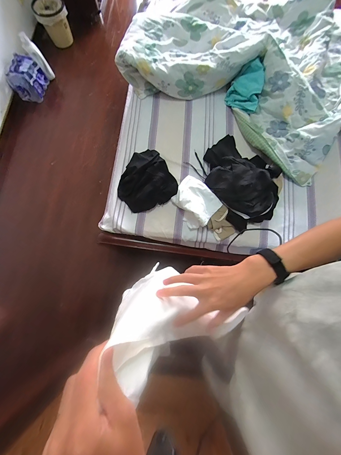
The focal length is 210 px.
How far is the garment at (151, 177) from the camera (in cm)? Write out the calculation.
Edge pixels: (133, 153), (163, 204)
True size ~ 32.1 cm
Apparent size = sqrt((163 - 133)**2 + (204 - 153)**2) = 59 px
Depth = focal length * true size / apparent size = 210 * 32.1 / 59 = 114.3 cm
